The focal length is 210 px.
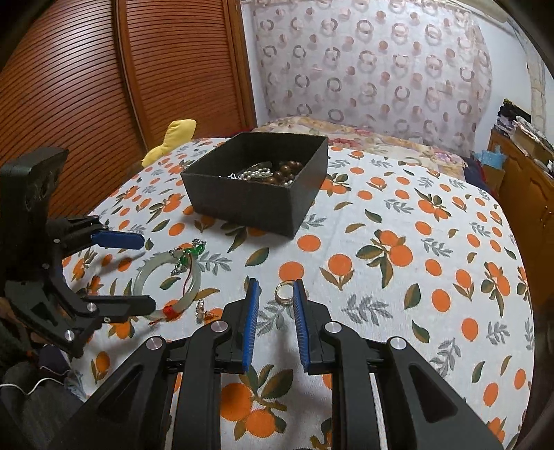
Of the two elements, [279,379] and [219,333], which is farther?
[279,379]

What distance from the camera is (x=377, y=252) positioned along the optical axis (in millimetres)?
178

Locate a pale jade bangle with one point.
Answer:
(170, 287)

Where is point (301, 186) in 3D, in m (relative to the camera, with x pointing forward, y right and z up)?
(0.184, 0.023, 0.041)

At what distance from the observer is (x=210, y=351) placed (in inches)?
2.52

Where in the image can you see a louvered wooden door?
[104,104]

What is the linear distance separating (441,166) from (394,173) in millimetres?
943

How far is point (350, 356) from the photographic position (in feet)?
0.20

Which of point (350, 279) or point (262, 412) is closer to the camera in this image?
point (262, 412)

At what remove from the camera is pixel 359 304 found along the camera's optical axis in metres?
0.15

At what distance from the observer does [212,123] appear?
105.5 centimetres

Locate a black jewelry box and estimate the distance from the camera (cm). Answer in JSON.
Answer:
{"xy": [256, 183], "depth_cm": 17.2}

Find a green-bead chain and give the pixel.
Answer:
[189,256]

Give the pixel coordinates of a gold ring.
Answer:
(286, 293)

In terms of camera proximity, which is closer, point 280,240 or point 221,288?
point 221,288

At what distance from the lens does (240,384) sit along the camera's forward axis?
113 millimetres

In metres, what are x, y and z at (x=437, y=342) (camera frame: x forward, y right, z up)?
(0.109, 0.120, -0.081)

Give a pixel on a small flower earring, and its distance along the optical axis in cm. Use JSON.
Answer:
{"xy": [203, 312], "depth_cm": 15.3}

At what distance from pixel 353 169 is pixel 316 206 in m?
0.11

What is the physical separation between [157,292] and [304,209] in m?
0.16

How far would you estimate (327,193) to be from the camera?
24.8cm

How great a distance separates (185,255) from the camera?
0.20 meters

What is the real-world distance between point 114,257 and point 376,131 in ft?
7.01
